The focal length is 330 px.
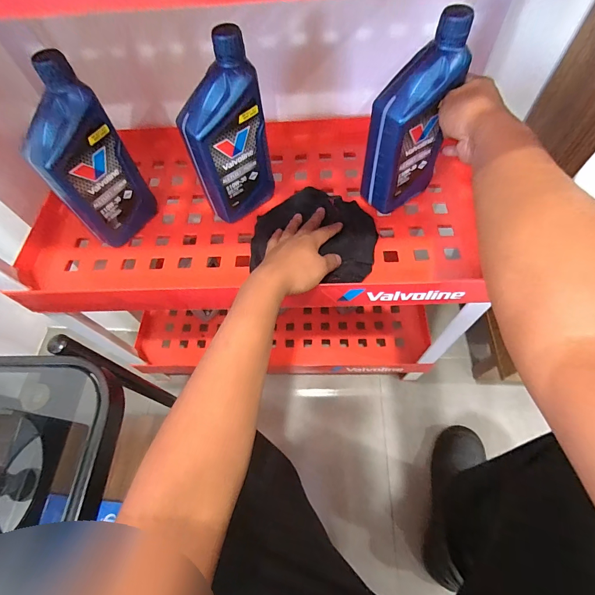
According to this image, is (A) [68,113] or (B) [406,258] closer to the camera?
(A) [68,113]

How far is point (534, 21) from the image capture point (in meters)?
0.475

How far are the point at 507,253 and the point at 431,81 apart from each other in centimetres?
23.9

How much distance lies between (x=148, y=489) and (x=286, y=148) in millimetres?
544

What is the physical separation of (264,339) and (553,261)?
255 mm

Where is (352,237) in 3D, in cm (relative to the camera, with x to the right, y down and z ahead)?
(8.1, -8.9, 48.1)

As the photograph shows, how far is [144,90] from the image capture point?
22.73 inches

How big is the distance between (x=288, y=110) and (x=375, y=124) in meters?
0.243

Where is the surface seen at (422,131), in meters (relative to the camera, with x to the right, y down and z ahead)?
(0.158, -0.211, 0.414)

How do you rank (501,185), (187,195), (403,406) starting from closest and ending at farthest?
(501,185)
(187,195)
(403,406)

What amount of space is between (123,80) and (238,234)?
1.152 feet

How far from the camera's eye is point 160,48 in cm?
51.4

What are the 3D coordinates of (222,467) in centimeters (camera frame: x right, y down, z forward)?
(-6.4, 14.5, 27.9)

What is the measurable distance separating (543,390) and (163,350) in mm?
780

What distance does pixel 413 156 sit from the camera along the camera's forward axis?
0.445 m

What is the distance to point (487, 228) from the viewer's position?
290mm

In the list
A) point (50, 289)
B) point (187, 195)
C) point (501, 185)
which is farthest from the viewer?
point (187, 195)

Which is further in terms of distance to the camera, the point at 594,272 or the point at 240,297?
the point at 240,297

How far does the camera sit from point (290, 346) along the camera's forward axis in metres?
0.797

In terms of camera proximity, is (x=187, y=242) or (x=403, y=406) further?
(x=403, y=406)

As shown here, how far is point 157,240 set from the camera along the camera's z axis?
1.681 ft

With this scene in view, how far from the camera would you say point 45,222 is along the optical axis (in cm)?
51.7

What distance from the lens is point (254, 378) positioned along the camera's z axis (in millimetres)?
327
